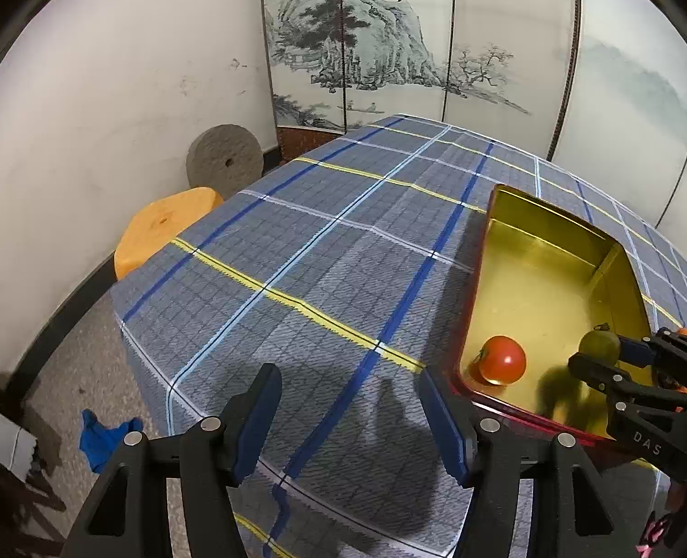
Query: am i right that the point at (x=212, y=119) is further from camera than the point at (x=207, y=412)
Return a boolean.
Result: true
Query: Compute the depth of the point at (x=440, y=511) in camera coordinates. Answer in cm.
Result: 10.6 centimeters
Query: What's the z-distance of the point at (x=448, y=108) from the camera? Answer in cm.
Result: 93.1 centimeters
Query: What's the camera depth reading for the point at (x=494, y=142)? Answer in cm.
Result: 49.3 centimeters
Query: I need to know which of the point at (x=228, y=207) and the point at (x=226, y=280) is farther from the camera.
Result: the point at (x=228, y=207)
